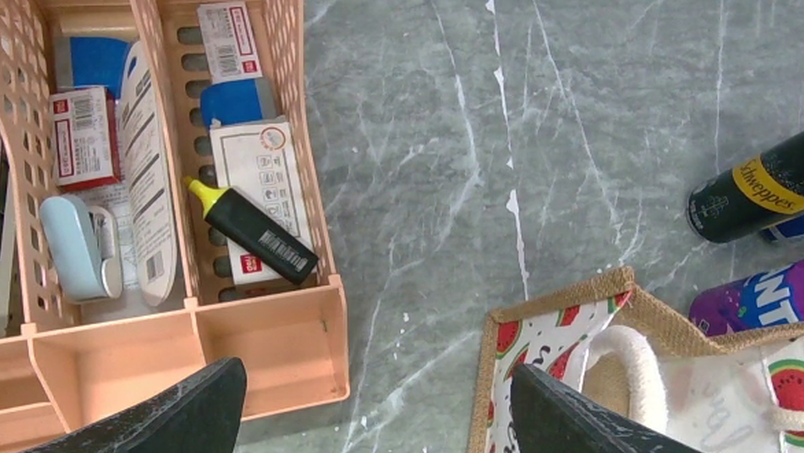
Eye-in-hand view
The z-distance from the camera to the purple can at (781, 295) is 14 inches.
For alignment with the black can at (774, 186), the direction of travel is right.
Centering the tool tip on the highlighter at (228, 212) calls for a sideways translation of 4 inches left.
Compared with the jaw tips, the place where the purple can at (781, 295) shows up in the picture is higher.
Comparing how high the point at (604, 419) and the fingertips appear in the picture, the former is lower.
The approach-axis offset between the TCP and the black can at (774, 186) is 10 inches.
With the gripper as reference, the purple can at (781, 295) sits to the right.
